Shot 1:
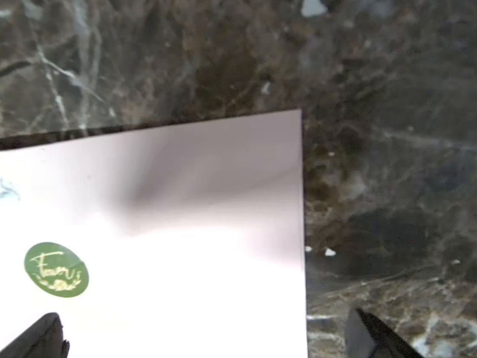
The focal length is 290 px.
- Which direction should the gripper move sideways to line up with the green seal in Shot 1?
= left
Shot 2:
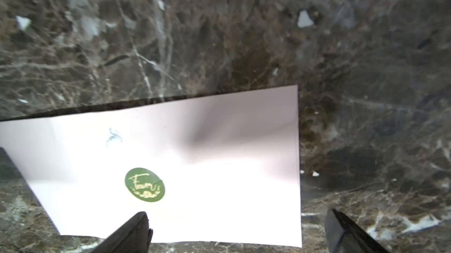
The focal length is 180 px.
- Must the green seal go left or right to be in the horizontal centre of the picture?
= right
